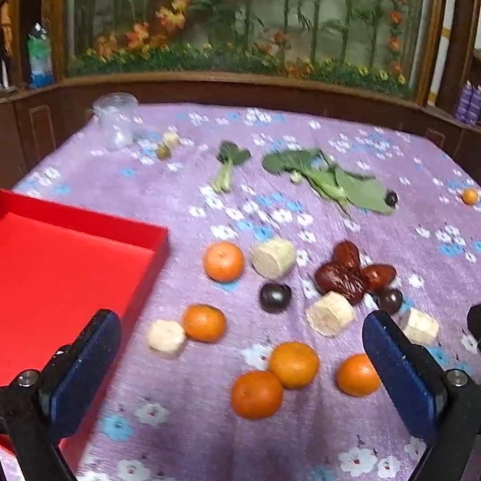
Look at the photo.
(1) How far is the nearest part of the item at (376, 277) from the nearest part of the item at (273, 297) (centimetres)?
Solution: About 7.5 centimetres
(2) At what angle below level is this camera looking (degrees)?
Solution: About 40°
